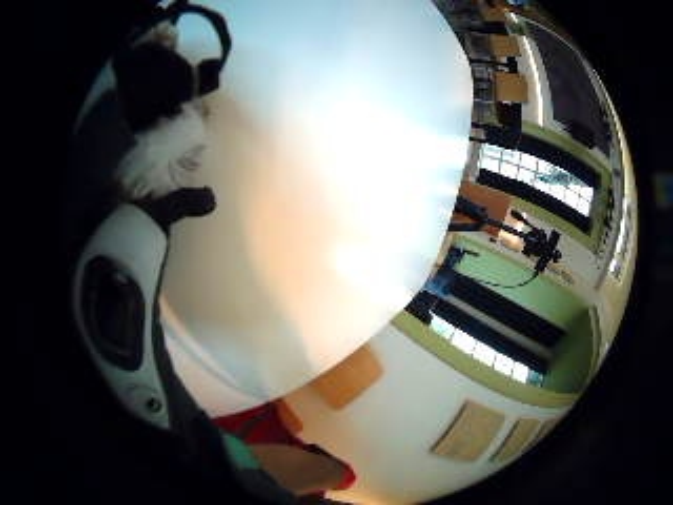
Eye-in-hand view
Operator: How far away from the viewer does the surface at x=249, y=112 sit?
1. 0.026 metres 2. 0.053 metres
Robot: 2
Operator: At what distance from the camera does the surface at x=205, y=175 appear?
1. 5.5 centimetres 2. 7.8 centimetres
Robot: 1
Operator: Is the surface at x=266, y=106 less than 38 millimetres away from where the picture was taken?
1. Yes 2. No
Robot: 2
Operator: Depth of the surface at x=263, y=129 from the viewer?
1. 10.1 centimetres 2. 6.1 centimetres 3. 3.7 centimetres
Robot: 2
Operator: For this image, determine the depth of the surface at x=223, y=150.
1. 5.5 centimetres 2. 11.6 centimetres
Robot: 1
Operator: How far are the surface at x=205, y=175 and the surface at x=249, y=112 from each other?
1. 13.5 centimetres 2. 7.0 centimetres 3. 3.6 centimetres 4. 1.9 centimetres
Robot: 3
